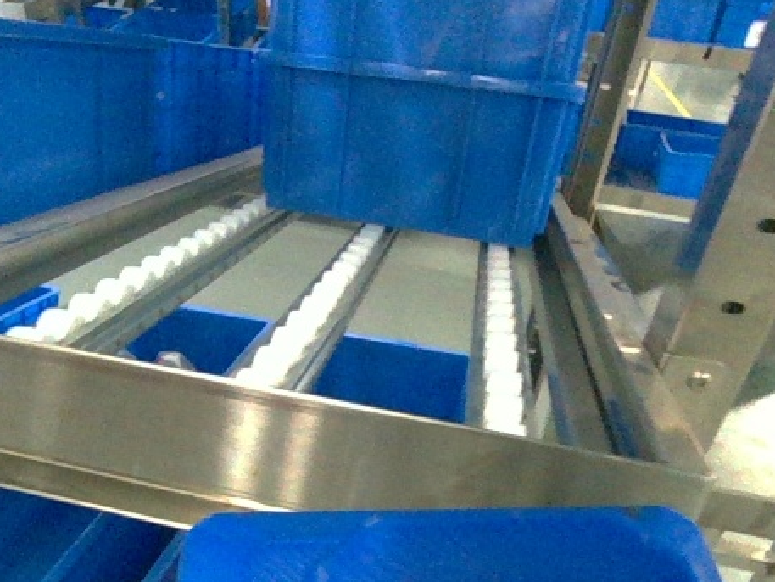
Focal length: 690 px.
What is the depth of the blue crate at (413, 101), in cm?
72.3
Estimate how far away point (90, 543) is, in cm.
78.1
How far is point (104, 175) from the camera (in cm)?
72.1
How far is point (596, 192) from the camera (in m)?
0.98
